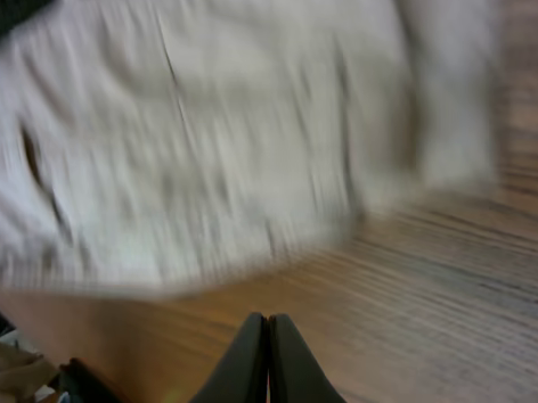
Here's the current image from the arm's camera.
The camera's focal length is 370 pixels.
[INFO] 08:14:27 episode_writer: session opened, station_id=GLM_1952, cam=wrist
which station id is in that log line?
The station id is GLM_1952.
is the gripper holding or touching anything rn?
Nothing that I can see
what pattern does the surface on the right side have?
Wood grain streaks
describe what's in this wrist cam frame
A blurry, pale beige piece of fabric lies over a brown wood-grain surface, with dark gripper tips at the bottom and some dark and tan clutter in the lower left corner.
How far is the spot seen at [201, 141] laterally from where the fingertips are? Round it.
Best guess: 4 cm to the left.
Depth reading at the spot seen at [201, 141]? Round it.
Roughly 24 cm from the viewpoint.
